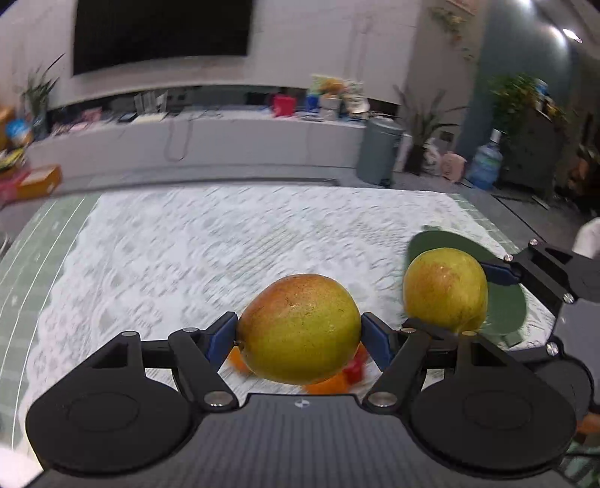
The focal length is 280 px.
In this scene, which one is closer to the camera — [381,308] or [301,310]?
[301,310]

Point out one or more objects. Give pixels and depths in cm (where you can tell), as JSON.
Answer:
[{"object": "grey TV bench", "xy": [188, 143], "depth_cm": 151.6}, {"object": "white lace tablecloth", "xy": [225, 244]}, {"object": "green bowl", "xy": [506, 308], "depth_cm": 32.4}, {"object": "bin", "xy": [379, 150], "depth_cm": 162.2}, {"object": "green mat", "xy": [23, 282]}, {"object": "yellow-green mango", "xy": [300, 323], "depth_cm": 12.0}]

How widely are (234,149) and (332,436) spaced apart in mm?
1763

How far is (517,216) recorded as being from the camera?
1.892 m

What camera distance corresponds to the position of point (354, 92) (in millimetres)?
1747

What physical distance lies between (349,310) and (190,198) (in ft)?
1.585

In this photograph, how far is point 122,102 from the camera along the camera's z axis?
1.419 m

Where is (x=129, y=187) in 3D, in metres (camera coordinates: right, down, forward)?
(-0.990, -0.366, 1.366)

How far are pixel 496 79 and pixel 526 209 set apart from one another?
1297mm

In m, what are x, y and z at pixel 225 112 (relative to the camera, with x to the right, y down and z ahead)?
(-0.487, -0.880, 1.590)

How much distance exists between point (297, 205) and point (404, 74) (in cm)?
193.2

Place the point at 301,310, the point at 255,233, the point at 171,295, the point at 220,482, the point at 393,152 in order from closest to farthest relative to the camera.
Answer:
the point at 220,482 < the point at 301,310 < the point at 171,295 < the point at 255,233 < the point at 393,152

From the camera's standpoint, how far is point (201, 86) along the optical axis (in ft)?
5.067

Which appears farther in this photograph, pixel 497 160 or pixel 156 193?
pixel 497 160

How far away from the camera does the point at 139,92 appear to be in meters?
1.409

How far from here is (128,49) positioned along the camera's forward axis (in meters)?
1.143

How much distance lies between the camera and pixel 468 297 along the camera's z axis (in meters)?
0.145

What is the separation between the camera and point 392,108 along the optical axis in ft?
6.359
